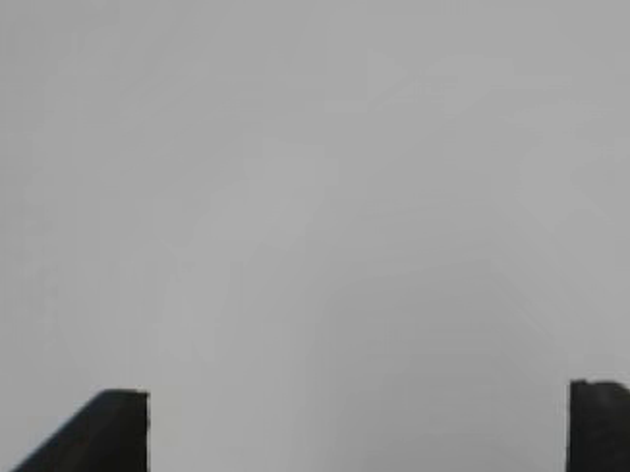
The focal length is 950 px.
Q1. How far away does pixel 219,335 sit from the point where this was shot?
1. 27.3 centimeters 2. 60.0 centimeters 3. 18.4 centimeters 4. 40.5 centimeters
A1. 4.

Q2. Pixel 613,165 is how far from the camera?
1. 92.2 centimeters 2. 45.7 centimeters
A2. 2.

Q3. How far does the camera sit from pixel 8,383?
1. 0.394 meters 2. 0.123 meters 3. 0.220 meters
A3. 1.

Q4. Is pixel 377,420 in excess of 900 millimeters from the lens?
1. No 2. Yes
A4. 1.

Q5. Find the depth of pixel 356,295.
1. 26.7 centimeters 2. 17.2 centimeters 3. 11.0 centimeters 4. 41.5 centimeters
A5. 4.

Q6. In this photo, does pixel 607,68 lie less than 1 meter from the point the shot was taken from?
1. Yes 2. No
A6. 1.

